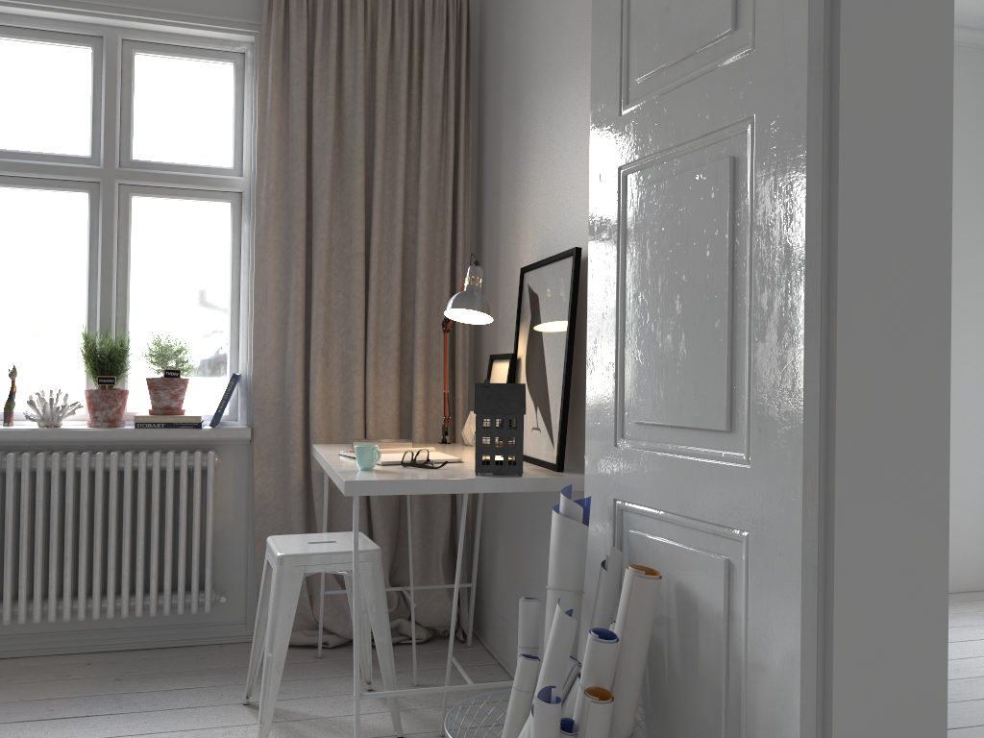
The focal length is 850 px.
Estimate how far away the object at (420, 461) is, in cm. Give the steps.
Edge pixels: (401, 457), (448, 461)
Actual size: about 13.1 cm
Size in the image = sqrt((448 - 401)^2 + (461 - 457)^2) = 47 px
Distance = focal length * actual size / size in the image = 850 * 13.1 / 47 = 236.9 cm
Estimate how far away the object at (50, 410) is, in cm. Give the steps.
Edge pixels: (28, 406), (82, 406)
Actual size: about 19.6 cm
Size in the image = 82 - 28 = 54 px
Distance = focal length * actual size / size in the image = 850 * 19.6 / 54 = 308.5 cm
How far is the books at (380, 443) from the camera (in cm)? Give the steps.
Edge pixels: (351, 445), (412, 445)
Actual size: about 21.6 cm
Size in the image = 412 - 351 = 61 px
Distance = focal length * actual size / size in the image = 850 * 21.6 / 61 = 301.0 cm
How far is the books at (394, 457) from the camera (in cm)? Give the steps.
Edge pixels: (339, 455), (459, 457)
Actual size: about 36.4 cm
Size in the image = sqrt((459 - 339)^2 + (457 - 455)^2) = 120 px
Distance = focal length * actual size / size in the image = 850 * 36.4 / 120 = 257.8 cm
